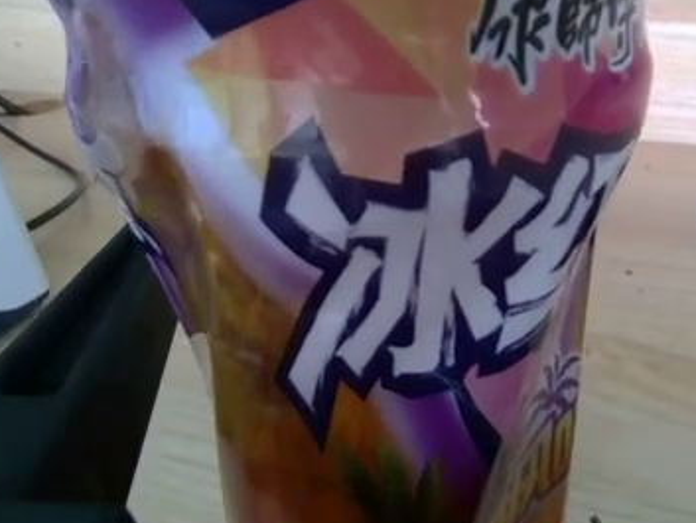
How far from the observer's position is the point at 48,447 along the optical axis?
76mm

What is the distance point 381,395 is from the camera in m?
0.065

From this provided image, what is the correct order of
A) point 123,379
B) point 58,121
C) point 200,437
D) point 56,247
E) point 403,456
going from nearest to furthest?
1. point 403,456
2. point 123,379
3. point 200,437
4. point 56,247
5. point 58,121

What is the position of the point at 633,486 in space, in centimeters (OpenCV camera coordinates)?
(8.1, 6.4, 17.8)

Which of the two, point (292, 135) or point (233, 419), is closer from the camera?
point (292, 135)

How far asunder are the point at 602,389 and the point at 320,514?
16.2 centimetres

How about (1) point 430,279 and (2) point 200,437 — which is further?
(2) point 200,437

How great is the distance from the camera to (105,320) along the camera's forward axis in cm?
9.3

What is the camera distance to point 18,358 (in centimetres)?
8.6

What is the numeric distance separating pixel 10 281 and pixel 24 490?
0.228 meters

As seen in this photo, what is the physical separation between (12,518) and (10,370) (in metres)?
0.023

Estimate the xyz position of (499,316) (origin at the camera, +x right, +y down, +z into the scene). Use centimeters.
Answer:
(1.4, 0.5, 6.0)

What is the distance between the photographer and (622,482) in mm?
180

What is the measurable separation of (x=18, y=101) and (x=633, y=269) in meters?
0.561

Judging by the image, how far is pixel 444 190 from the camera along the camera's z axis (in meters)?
0.051

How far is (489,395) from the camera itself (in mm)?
66

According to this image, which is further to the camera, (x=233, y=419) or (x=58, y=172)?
(x=58, y=172)

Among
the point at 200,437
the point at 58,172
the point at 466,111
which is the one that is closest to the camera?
the point at 466,111

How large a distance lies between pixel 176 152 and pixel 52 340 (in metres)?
0.048

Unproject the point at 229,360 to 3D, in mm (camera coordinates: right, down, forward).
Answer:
(-12, 10, 70)

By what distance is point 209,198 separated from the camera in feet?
0.180

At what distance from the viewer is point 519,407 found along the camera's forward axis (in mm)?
69
